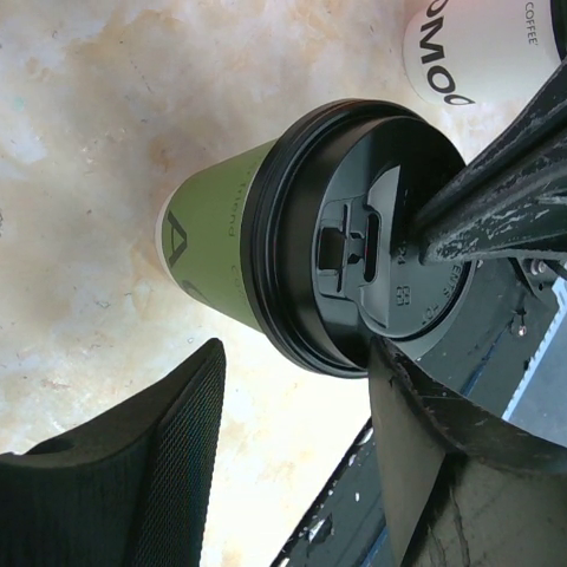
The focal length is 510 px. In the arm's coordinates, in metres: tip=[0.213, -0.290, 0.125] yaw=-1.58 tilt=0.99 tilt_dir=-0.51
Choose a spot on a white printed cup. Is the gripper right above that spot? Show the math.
White printed cup: pixel (481, 53)
Where the gripper would land: (296, 349)
Error right in the image ~ 0.162 m
Error up in the image ~ 0.139 m
Image right, in the arm's axes = (cos(yaw), sin(yaw)) = (cos(-1.58), sin(-1.58)) = (-0.009, -1.000)
Image up, in the arm's axes = (-sin(yaw), cos(yaw)) = (1.000, -0.009)
Move = error right * image right + error up * image up = 0.162 * (-0.009, -1.000) + 0.139 * (1.000, -0.009) = (0.138, -0.163) m
Target = tip + move = (0.213, -0.290) + (0.138, -0.163) = (0.351, -0.453) m
Length of the move = sqrt(0.138**2 + (-0.163)**2) = 0.214 m
Lined up (within 0.02 m)? 0.214 >= 0.02, so no
